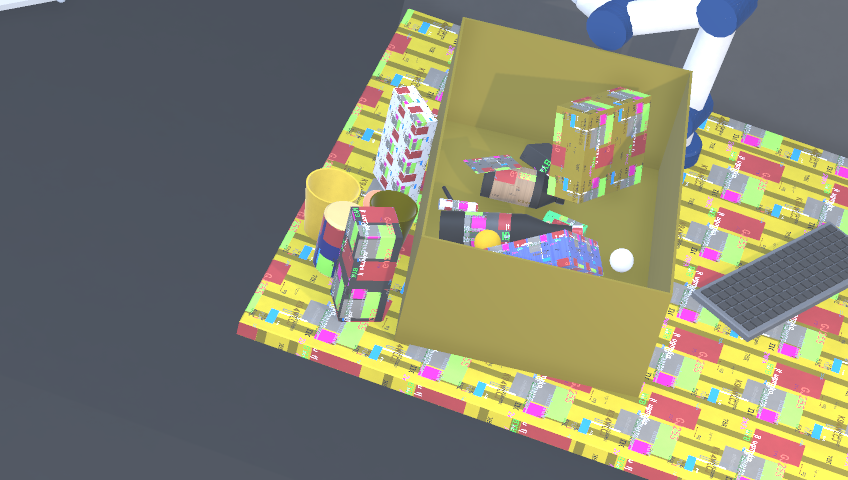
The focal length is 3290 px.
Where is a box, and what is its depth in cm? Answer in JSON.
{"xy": [599, 144], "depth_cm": 546.2}
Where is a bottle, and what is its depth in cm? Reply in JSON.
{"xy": [499, 223], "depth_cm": 532.3}
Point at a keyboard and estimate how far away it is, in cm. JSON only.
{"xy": [780, 283], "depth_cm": 550.9}
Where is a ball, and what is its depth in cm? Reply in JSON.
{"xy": [487, 239], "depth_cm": 523.1}
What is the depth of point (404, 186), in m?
5.455
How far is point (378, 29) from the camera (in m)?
7.333
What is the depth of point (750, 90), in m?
5.821
